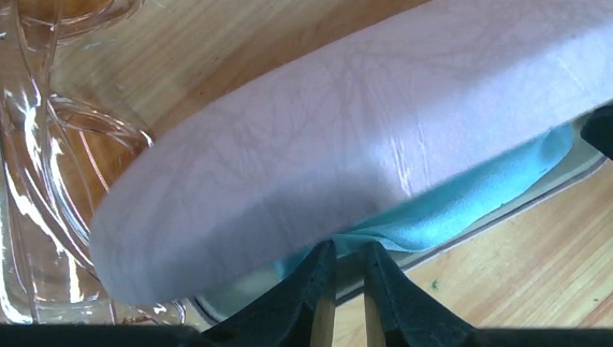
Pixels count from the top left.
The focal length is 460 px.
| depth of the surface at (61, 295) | 0.142 m. |
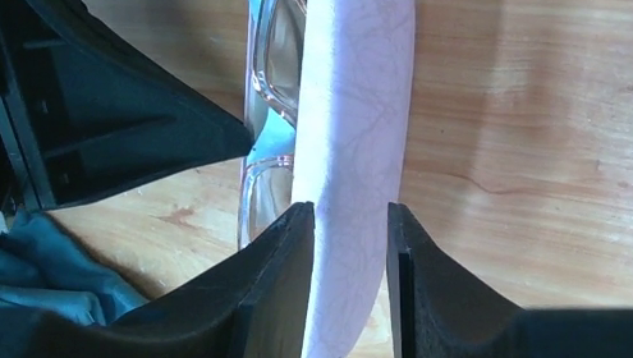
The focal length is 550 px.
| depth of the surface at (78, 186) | 0.218 m. |
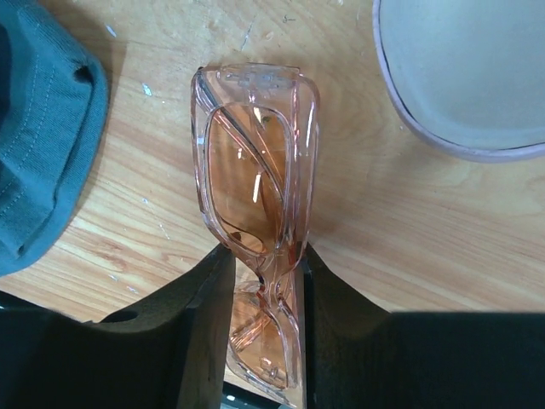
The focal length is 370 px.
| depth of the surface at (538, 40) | 0.101 m. |
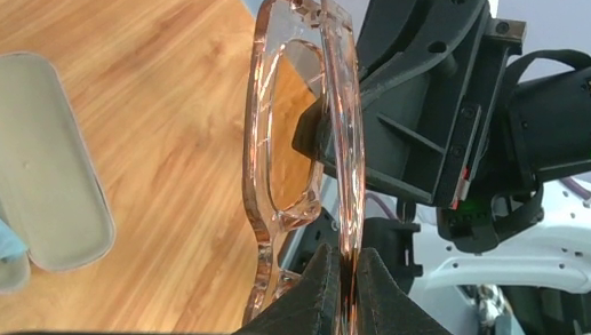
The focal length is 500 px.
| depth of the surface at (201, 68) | 0.568 m. |
